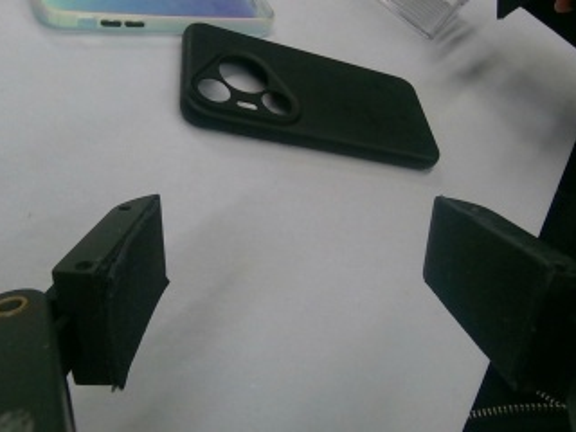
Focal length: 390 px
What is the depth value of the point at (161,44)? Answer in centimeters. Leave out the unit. 22.1
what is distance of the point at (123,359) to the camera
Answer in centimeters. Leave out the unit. 7.1
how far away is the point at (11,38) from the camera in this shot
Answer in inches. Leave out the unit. 7.1
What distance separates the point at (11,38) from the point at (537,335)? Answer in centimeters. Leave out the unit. 23.8
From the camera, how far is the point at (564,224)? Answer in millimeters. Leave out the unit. 299
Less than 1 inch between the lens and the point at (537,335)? no
